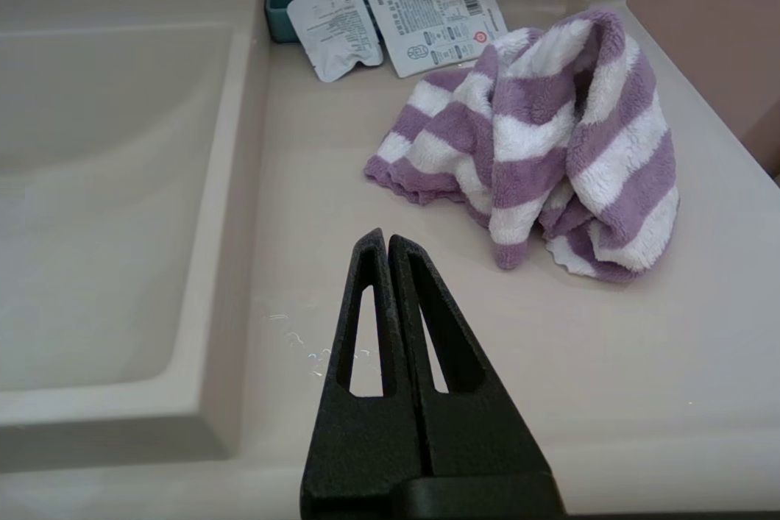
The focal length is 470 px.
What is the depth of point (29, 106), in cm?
41.3
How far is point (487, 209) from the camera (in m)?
0.311
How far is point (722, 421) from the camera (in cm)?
23.8
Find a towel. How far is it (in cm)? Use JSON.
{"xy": [530, 140], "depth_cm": 26.4}
